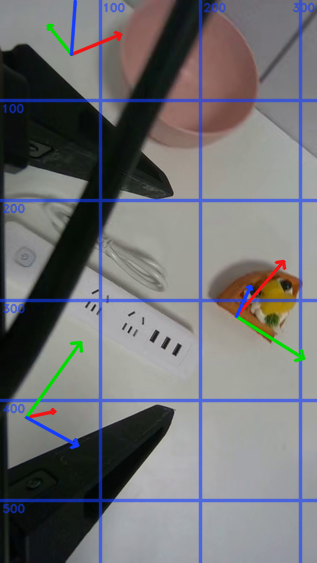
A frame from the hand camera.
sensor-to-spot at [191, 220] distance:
35 cm
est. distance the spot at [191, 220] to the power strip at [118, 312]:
15 cm
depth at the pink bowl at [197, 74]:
36 cm
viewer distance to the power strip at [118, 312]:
28 cm
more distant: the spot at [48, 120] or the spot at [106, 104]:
the spot at [106, 104]
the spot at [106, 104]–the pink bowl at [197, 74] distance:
12 cm
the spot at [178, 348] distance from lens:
30 cm
